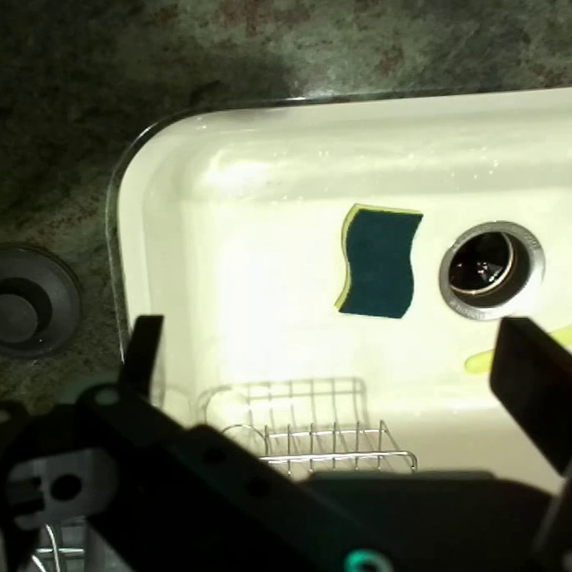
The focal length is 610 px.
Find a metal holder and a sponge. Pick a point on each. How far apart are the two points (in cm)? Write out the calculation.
Metal holder: pixel (331, 455), depth ≈ 68.4 cm
Sponge: pixel (380, 264), depth ≈ 64.8 cm
Offset across the image ≈ 21.8 cm
Depth offset = 68.4 − 64.8 = 3.6 cm
Distance = √(offset across the image² + depth offset²) = √(21.8² + 3.6²) = 22.1 cm
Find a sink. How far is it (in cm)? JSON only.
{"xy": [261, 264], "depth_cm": 64.5}
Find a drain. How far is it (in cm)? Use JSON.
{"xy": [493, 271], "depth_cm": 66.7}
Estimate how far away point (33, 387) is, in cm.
45.2
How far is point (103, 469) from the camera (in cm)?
11.4
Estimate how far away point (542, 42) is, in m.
0.382
